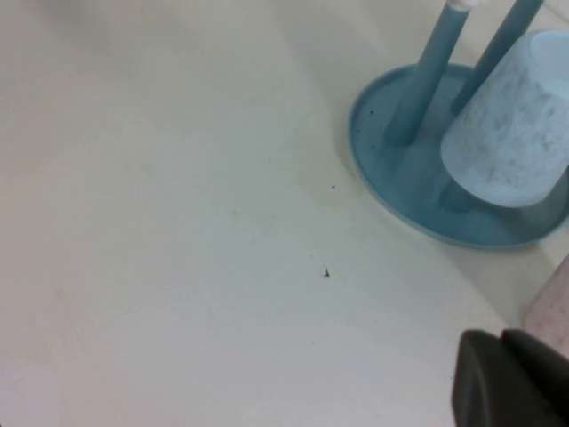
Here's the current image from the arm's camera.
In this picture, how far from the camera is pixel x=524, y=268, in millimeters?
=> Approx. 395 millimeters
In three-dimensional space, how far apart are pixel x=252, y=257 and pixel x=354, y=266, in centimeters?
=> Approx. 7.1 centimeters
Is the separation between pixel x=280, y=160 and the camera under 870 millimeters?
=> Yes
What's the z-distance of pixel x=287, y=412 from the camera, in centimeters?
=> Approx. 31.8 centimeters
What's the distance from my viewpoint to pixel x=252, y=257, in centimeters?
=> Approx. 36.9 centimeters
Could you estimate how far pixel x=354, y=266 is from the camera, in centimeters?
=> Approx. 37.7 centimeters
